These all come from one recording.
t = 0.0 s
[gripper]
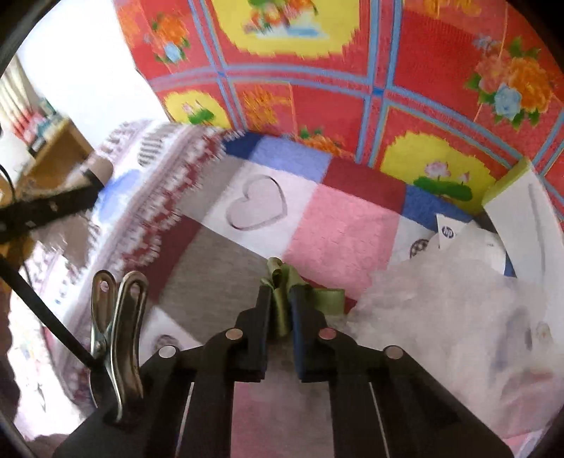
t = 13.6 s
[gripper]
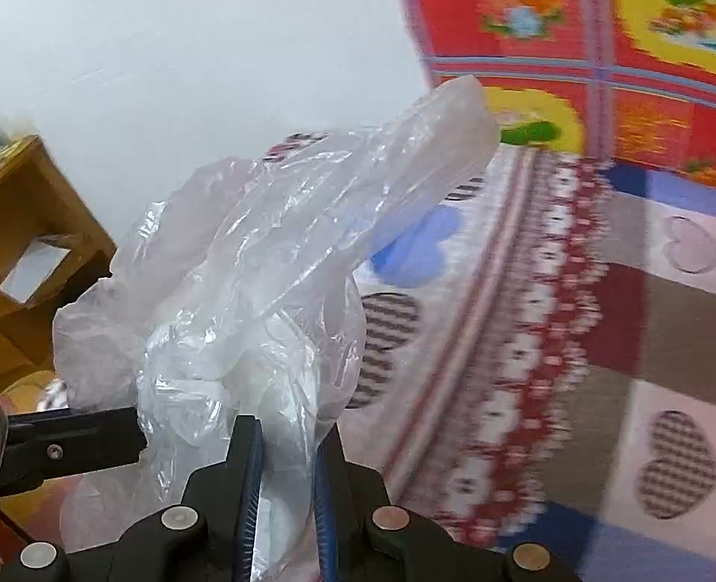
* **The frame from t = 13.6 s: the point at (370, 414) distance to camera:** 9 inches
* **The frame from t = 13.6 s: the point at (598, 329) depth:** 9 inches
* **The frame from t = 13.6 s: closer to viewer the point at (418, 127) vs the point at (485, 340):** the point at (418, 127)
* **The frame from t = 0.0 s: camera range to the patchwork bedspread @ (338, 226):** 7 inches
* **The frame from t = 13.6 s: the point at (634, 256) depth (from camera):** 10 inches
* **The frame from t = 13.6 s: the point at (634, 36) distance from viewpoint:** 10 inches
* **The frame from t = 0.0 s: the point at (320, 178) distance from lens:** 7 inches
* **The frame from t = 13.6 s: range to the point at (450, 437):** 9 inches
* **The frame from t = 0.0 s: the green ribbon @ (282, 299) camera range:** 4 inches
